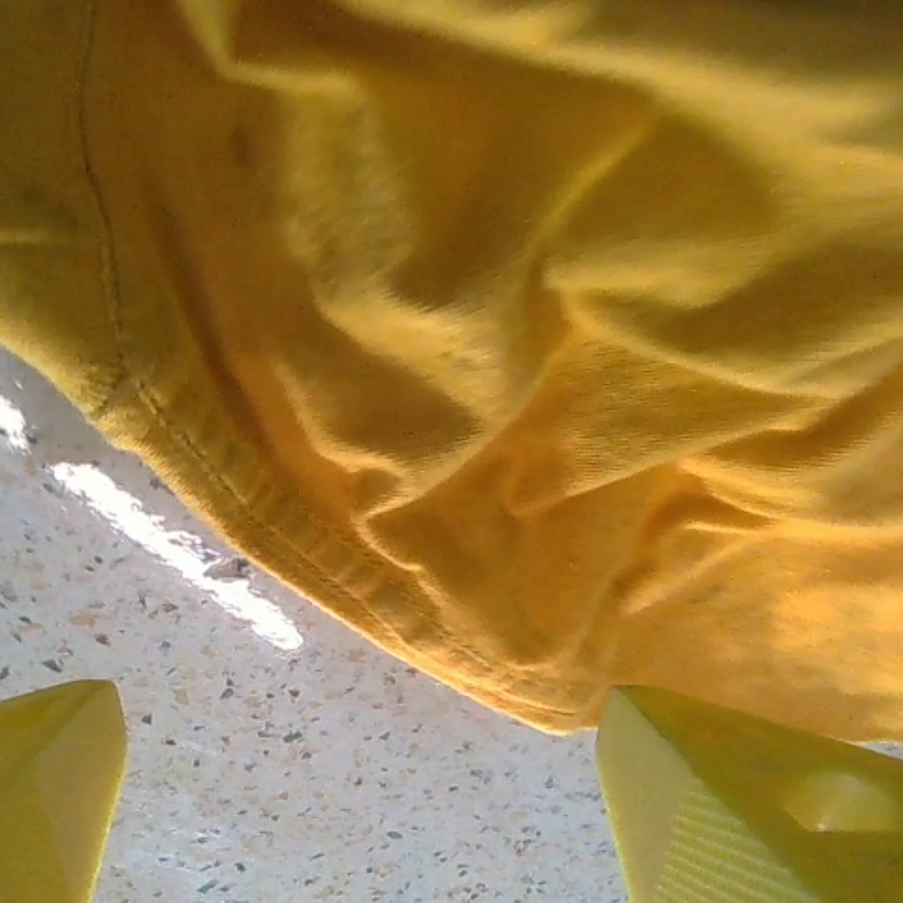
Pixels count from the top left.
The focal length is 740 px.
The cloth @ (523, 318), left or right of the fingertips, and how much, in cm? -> 2.2 centimetres right
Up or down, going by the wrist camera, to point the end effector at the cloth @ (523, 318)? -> up
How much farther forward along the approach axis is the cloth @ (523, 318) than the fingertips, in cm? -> 3.1 centimetres
